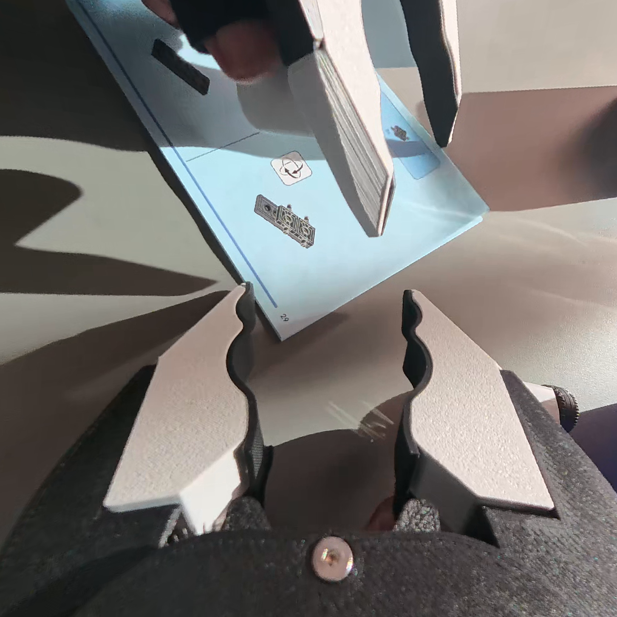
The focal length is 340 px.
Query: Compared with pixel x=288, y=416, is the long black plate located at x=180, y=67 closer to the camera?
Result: No
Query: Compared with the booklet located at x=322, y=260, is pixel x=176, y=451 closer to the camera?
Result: Yes
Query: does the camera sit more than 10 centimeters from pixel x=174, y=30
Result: Yes
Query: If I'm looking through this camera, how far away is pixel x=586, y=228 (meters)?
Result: 0.187 meters from the camera.
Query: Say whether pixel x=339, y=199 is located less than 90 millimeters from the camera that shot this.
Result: No
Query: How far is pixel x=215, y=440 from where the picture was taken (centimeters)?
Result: Approximately 7.2 centimeters.
